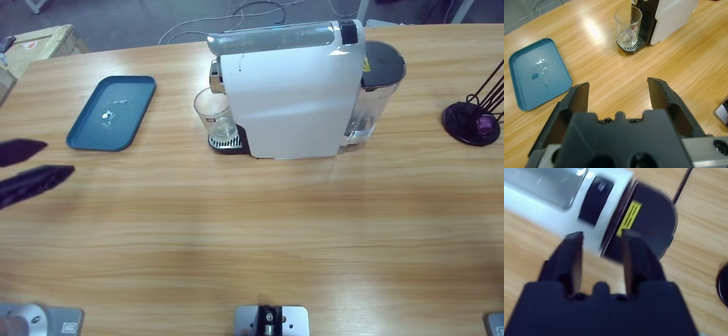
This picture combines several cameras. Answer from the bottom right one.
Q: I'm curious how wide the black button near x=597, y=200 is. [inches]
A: Around 0.8 in
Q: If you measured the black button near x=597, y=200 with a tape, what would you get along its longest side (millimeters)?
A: Around 46 mm
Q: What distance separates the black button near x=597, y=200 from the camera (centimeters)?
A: Around 17.0 cm
